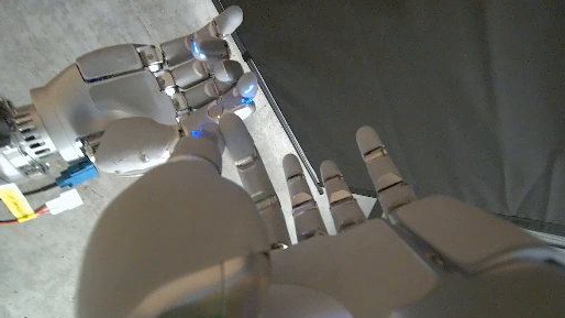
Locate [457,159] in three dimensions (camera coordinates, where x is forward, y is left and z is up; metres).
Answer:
(0.559, -0.394, -0.002)

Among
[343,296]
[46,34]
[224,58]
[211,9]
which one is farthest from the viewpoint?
[211,9]

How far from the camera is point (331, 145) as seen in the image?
811 millimetres

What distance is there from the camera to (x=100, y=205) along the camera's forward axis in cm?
63.3

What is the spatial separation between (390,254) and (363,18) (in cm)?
54.9

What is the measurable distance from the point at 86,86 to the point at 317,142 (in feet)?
2.306

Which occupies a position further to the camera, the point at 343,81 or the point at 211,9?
the point at 211,9

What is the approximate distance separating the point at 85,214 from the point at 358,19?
0.774 meters

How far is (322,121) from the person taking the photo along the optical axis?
2.521ft

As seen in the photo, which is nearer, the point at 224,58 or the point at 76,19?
the point at 224,58

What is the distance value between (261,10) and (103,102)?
56.1 centimetres

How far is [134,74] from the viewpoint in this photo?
211mm

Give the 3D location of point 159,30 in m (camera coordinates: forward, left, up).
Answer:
(0.697, 0.340, 0.325)

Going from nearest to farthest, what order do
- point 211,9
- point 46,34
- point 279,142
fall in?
point 46,34 < point 211,9 < point 279,142

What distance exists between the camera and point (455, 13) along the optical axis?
1.369 ft

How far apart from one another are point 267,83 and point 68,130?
67.0 centimetres

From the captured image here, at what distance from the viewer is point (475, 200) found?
594 mm

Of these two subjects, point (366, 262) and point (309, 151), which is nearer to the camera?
point (366, 262)

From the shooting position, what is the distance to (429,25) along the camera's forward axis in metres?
0.449

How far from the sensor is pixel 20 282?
0.543m

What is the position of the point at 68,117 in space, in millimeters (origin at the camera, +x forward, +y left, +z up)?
(197, 173, 30)

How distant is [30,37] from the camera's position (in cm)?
52.5

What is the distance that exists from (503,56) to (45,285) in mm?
1041
